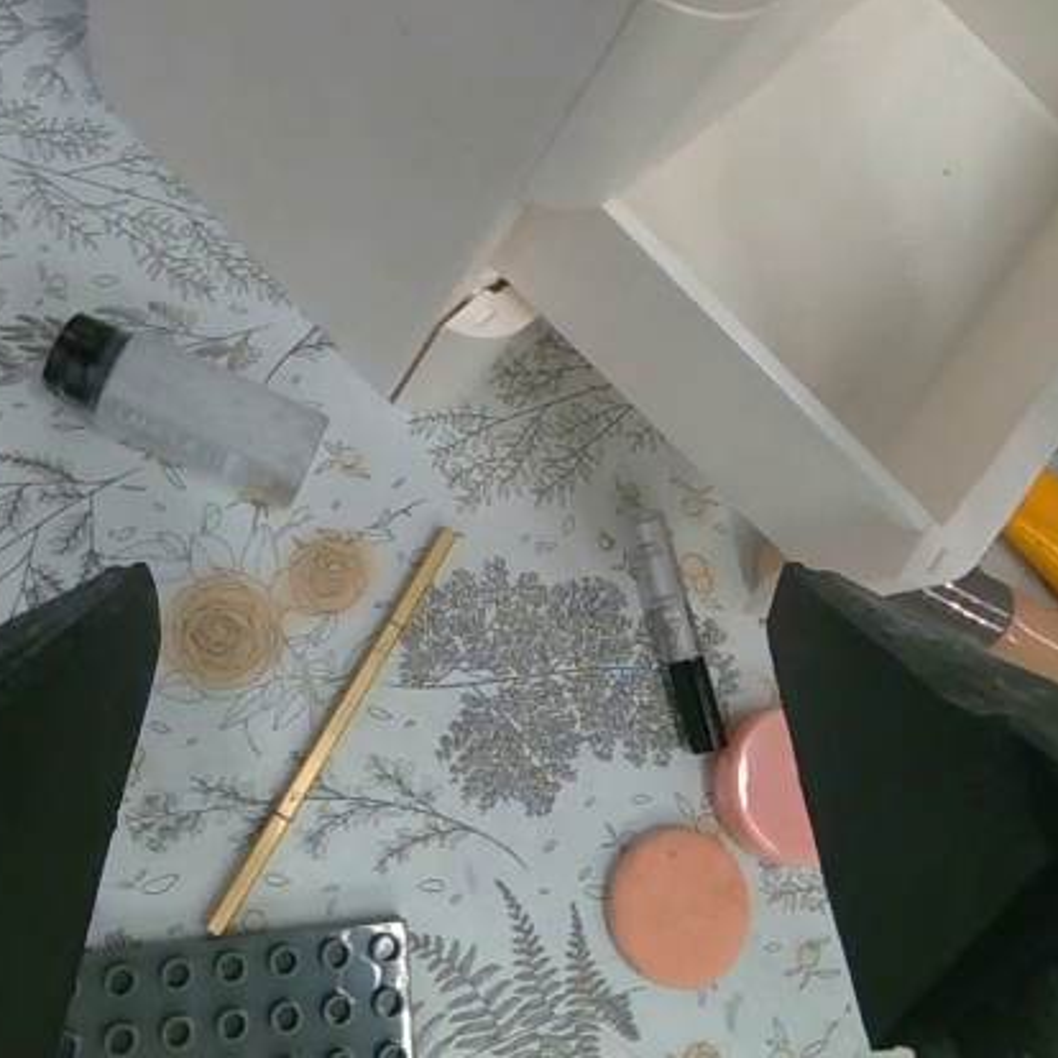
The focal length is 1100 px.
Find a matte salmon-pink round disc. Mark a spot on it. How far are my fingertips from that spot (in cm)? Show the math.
Where the fingertips would meet: pixel (461, 595), depth ~ 14.9 cm
Matte salmon-pink round disc: pixel (678, 898), depth ~ 38.0 cm
Ahead = object depth - fingertip depth = 38.0 - 14.9 = 23.1 cm
Right of the fingertips ~ 7.2 cm
Down from the fingertips ~ 13.5 cm
Total distance = sqrt(ahead**2 + right**2 + down**2) = sqrt(23.1**2 + 7.2**2 + 13.5**2) = 27.7 cm
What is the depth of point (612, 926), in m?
0.374
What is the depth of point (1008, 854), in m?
0.084
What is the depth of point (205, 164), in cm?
38.4
